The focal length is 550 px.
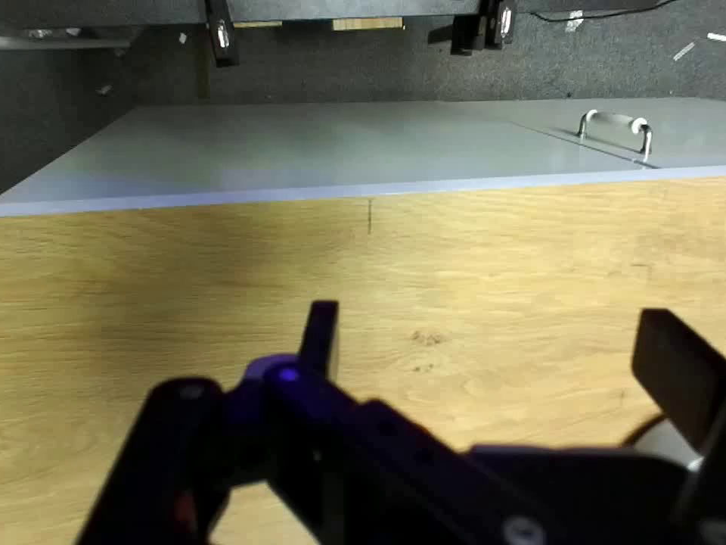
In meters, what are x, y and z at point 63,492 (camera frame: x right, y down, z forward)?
(-0.227, 0.166, 0.423)

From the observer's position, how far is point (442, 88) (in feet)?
4.462

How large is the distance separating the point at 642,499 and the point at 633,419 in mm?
493

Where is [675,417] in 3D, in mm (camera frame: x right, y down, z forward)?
(78, 36, 137)

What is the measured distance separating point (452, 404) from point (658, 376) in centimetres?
33.3

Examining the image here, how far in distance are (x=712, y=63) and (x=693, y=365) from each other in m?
1.715

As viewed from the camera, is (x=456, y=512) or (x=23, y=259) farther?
(x=23, y=259)

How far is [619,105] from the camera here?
1.283 m

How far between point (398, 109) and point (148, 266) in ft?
2.990

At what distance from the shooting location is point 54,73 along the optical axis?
1.171 m

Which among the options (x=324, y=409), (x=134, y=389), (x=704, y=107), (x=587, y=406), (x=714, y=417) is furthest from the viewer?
(x=704, y=107)

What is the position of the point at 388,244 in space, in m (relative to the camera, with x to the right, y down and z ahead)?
(0.018, -0.021, 0.402)

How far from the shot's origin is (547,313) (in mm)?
454

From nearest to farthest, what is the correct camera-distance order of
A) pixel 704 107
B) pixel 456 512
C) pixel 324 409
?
1. pixel 456 512
2. pixel 324 409
3. pixel 704 107

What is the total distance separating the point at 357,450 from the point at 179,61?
1288mm

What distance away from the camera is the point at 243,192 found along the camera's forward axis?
1.246ft

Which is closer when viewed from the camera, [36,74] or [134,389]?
[134,389]

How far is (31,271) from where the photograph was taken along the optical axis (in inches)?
14.10

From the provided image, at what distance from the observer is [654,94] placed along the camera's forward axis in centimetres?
149.2

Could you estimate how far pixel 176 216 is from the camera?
36.4 cm

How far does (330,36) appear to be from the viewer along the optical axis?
1.260 metres

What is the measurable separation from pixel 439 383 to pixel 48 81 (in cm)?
112.9

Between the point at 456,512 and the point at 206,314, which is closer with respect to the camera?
the point at 456,512
